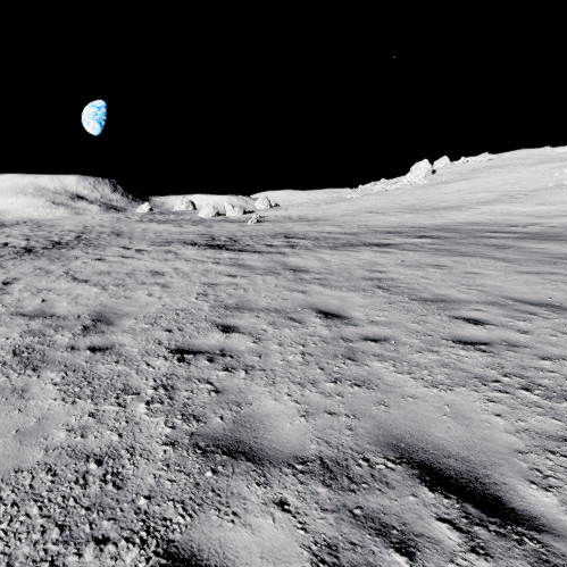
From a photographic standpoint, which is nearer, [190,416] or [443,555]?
[443,555]

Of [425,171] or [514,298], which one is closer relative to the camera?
[514,298]

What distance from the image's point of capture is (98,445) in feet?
10.4

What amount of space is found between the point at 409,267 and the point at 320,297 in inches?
167

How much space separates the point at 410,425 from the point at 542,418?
1.29m

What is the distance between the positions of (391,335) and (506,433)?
2.36m

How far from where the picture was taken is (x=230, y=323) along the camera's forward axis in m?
6.31

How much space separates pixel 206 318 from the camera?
257 inches

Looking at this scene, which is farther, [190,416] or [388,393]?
[388,393]

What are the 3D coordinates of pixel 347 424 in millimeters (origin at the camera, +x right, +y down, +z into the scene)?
(585, 1325, 3617)

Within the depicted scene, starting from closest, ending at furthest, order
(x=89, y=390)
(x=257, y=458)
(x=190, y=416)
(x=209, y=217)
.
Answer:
(x=257, y=458), (x=190, y=416), (x=89, y=390), (x=209, y=217)

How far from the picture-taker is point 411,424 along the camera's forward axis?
365 centimetres

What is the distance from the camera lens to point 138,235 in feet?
78.0

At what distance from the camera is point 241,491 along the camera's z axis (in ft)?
9.11

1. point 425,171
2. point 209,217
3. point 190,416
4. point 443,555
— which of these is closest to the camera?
point 443,555

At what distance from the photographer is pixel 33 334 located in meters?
5.72

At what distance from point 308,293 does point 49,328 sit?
5.10m

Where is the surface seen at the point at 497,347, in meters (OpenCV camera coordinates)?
(2.97, 0.87, 5.47)

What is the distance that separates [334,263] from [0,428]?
9746mm

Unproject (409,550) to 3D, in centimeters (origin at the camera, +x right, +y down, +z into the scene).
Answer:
(75, 162, 241)

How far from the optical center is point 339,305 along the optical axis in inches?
290

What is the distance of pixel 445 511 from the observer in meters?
2.70

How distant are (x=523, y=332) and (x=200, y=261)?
928 centimetres
